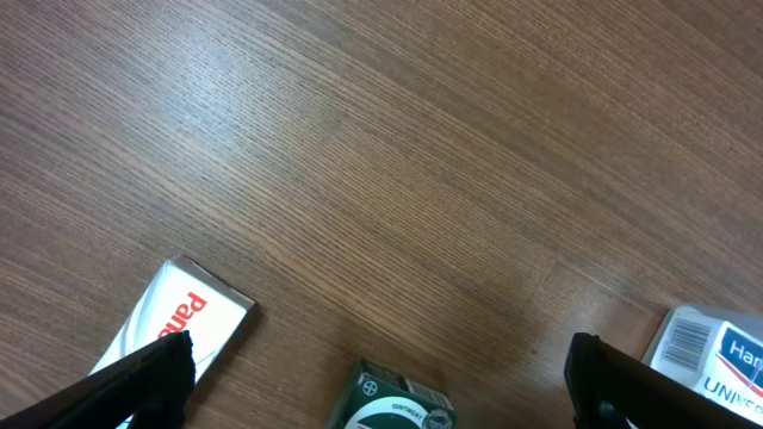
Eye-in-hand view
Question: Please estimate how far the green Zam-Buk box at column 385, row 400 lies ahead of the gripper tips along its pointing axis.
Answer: 0.075 m along the approach axis.

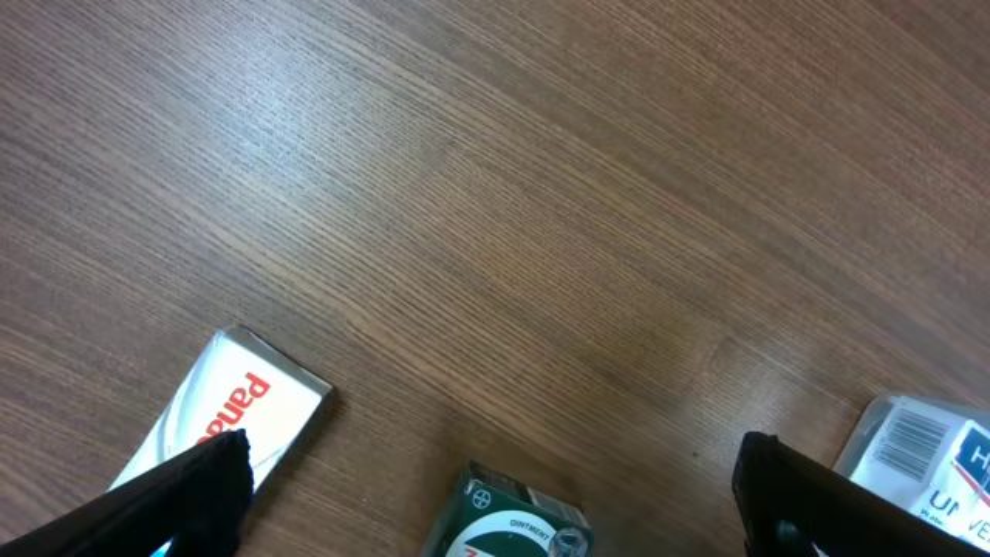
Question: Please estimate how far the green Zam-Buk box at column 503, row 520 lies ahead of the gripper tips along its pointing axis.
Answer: 0.075 m along the approach axis.

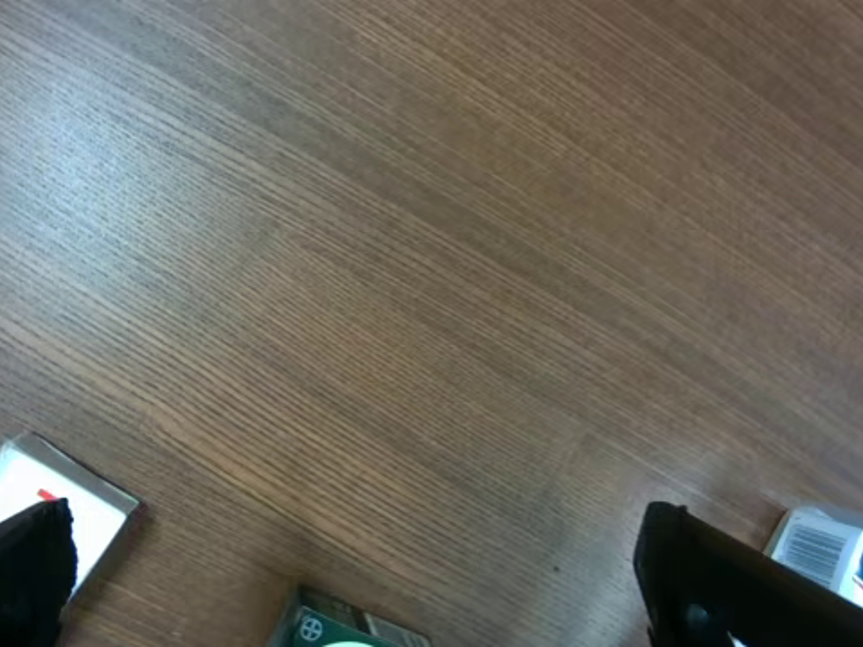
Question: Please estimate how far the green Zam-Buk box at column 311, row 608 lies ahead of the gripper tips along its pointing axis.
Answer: 0.080 m along the approach axis.

